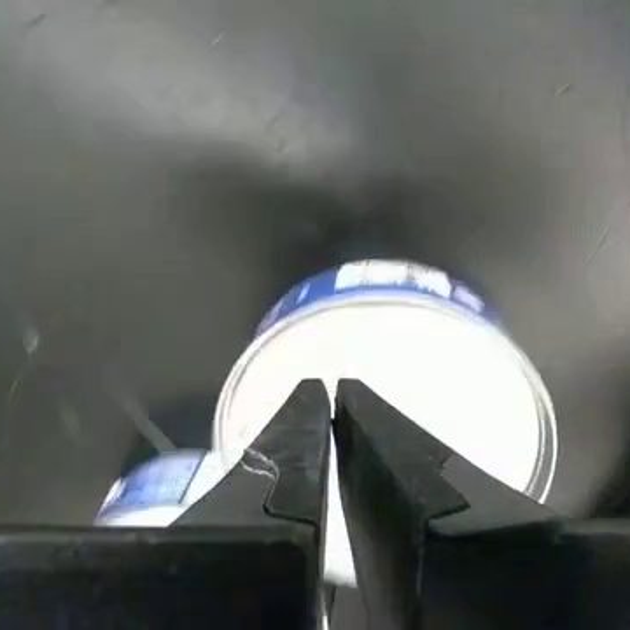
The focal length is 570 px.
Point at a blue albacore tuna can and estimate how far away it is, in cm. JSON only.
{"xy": [380, 322], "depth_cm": 13.7}
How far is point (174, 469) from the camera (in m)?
0.176
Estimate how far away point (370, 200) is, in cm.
15.7
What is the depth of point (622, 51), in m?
0.135
